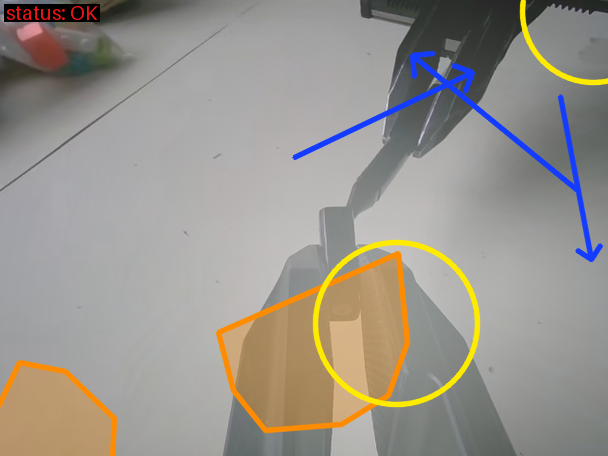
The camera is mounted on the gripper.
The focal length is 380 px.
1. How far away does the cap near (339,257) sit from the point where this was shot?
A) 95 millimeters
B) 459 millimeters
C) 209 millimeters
A) 95 millimeters
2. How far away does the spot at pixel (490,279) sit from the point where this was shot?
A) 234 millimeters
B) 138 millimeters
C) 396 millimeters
B) 138 millimeters
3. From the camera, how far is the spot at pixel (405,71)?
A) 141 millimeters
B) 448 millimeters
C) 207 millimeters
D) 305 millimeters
A) 141 millimeters
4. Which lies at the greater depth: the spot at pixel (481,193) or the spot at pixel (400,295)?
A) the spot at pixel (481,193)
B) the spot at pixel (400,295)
A) the spot at pixel (481,193)
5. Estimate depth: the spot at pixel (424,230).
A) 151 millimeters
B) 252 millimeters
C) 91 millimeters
A) 151 millimeters
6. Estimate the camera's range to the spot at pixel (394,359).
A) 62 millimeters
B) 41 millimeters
A) 62 millimeters
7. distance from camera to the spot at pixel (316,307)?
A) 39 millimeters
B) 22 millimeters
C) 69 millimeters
C) 69 millimeters
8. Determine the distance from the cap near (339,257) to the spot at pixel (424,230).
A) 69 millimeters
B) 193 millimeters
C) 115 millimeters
A) 69 millimeters
